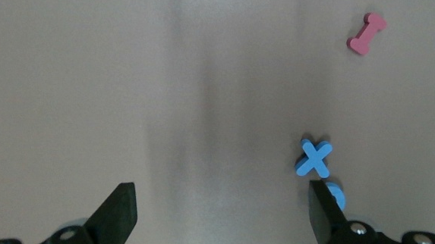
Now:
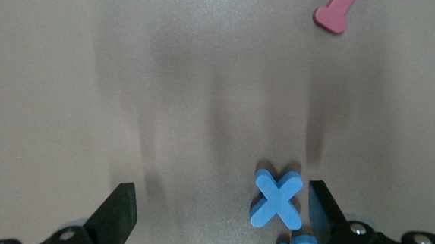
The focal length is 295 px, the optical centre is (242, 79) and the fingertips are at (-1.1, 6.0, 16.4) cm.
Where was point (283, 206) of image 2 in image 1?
[318, 163]
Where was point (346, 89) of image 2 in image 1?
[364, 89]
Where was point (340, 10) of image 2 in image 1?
[365, 41]
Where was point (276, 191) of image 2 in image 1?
[315, 153]
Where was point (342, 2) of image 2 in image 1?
[367, 36]
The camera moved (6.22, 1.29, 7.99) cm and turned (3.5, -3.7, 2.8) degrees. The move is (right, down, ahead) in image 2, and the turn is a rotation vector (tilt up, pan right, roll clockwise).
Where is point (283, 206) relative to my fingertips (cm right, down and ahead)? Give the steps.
In image 1: (318, 163)
Lens distortion: small
Without the rotation = (318, 163) rotated by (-3.5, 3.7, -2.8) degrees = (345, 180)
Parallax in x = 345 − 283 = 62 px
Pixels from centre = 345 − 242 = 103 px
Depth = (focal length × move right − pixels from centre × move ahead) / parallax = (295 × 6.22 − 103 × 7.99) / 62 = (1834.9 − 822.97) / 62 = 1011.93 / 62 = 16.3 cm
Right of the camera = (x − centre x) × depth / focal length = (283 − 242) × 16.3 / 295 = 2.3 cm
Down from the camera = (y − centre y) × depth / focal length = (206 − 79) × 16.3 / 295 = 7.0 cm
Offset = (right, down, depth) − fingertips = (2.3, 7.0, 16.3) − (-1.1, 6.0, 16.4) = (3.4, 1.0, -0.1) cm
Between the fingers? maybe
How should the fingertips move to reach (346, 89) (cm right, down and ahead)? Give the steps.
In image 1: (364, 89)
Lens distortion: small
Without the rotation = (364, 89) rotated by (-3.5, 3.7, -2.8) degrees = (388, 101)
Parallax in x = 388 − 346 = 42 px
Pixels from centre = 388 − 242 = 146 px
Depth = (focal length × move right − pixels from centre × move ahead) / parallax = (295 × 6.22 − 146 × 7.99) / 42 = (1834.9 − 1166.54) / 42 = 668.36 / 42 = 15.9 cm
Right of the camera = (x − centre x) × depth / focal length = (346 − 242) × 15.9 / 295 = 5.6 cm
Down from the camera = (y − centre y) × depth / focal length = (89 − 79) × 15.9 / 295 = 0.5 cm
Offset = (right, down, depth) − fingertips = (5.6, 0.5, 15.9) − (-1.1, 6.0, 16.4) = (6.7, -5.5, -0.5) cm
Between the fingers? no
